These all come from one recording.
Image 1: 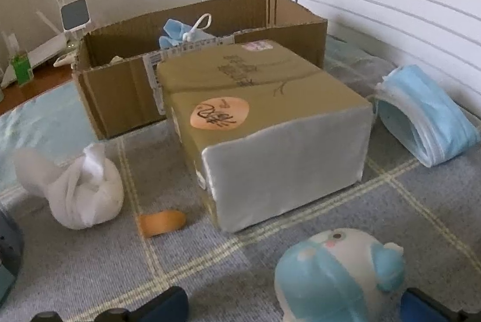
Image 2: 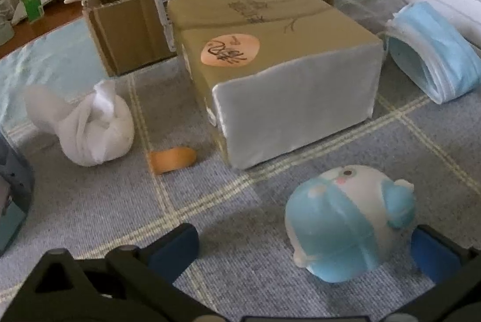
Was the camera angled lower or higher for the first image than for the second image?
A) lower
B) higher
B)
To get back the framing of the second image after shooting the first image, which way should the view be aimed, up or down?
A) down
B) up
A)
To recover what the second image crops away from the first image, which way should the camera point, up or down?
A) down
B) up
B)
